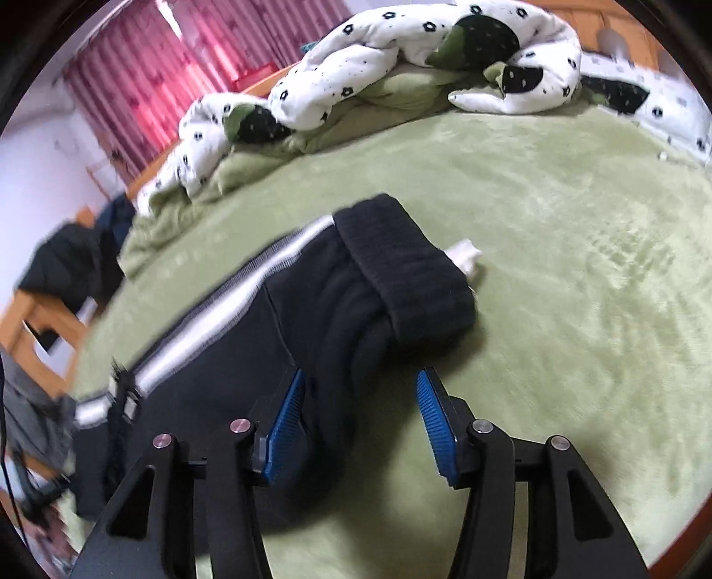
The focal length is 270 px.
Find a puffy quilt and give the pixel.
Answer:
(398, 54)

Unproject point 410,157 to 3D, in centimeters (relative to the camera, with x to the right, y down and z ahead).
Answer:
(7.5, -21.9, 36.7)

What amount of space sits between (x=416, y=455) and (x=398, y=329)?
0.245ft

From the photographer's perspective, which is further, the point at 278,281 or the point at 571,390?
the point at 278,281

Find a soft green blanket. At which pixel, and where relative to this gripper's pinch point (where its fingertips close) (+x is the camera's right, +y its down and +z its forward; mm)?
(556, 276), offset (142, -56, 34)

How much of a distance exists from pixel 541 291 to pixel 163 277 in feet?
2.30

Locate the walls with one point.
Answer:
[40,174]

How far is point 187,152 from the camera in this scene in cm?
54.0

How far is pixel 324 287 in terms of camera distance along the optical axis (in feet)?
0.59

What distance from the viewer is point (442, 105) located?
463 mm

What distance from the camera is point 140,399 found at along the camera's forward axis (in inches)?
9.69

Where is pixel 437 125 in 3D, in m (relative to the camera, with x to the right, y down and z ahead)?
(0.144, -0.335, 0.423)

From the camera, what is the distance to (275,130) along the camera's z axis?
535 millimetres

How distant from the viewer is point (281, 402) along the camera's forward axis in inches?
3.53

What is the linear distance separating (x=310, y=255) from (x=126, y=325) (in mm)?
619

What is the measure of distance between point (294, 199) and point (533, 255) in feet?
1.23

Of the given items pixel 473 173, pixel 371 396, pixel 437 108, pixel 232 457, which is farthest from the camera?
pixel 437 108

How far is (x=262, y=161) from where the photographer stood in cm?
58.9

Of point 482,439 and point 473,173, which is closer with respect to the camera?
point 482,439

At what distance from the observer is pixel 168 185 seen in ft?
1.88
